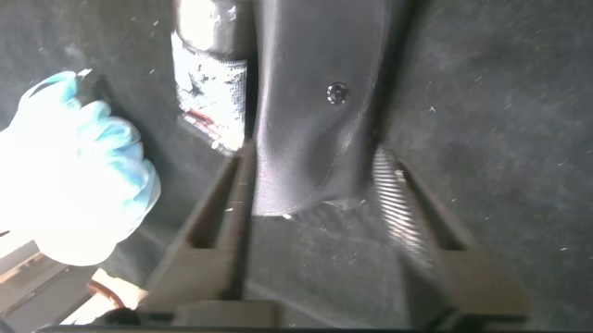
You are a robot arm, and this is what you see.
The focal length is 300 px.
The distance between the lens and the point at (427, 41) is 14.0 cm.
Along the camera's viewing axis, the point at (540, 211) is 15.2 cm out.
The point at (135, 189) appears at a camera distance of 26.0 cm.
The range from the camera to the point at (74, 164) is 24.3 cm.
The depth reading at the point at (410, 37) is 14.3 cm.
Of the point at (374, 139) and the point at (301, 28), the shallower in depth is the point at (301, 28).
